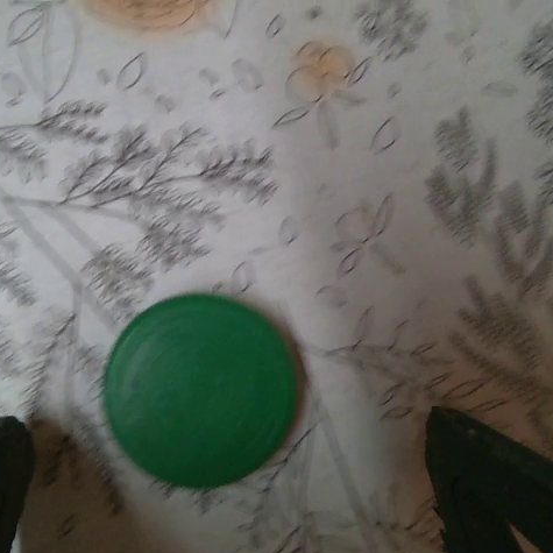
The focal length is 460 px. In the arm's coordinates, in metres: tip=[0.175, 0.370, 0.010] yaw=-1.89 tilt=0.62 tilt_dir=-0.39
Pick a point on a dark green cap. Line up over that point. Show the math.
Dark green cap: pixel (200, 390)
Spot straight below the gripper: (228, 435)
Gap right in the image ≈ -0.006 m
Gap up in the image ≈ 0.009 m
Image right, in the arm's axes = (cos(yaw), sin(yaw)) = (cos(-1.89), sin(-1.89)) = (-0.314, -0.949)
Image up, in the arm's axes = (-sin(yaw), cos(yaw)) = (0.949, -0.314)
Move = gap right * image right + gap up * image up = -0.006 * (-0.314, -0.949) + 0.009 * (0.949, -0.314) = (0.010, 0.003) m
New position = tip + move = (0.175, 0.370) + (0.010, 0.003) = (0.185, 0.373) m
Distance to move = sqrt(0.010^2 + 0.003^2) = 0.010 m
Lined up before moving (within 0.02 m)? 0.010 < 0.02, so yes
